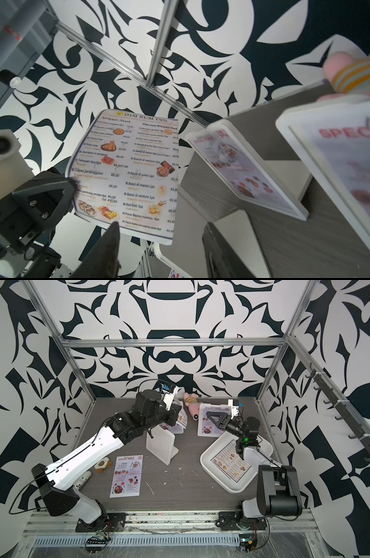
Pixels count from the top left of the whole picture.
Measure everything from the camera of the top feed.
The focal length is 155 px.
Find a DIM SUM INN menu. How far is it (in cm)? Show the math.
Location: (130, 168)
Edges: (68, 164), (177, 182)
Apparent size = √((177 − 68)² + (182 − 164)²) = 110 px
Actual size ≈ 13.8 cm
Distance = focal length × actual size / apparent size = 155 × 13.8 / 110 = 19.4 cm
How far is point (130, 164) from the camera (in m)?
0.20
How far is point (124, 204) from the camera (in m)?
0.18
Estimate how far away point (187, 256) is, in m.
0.27
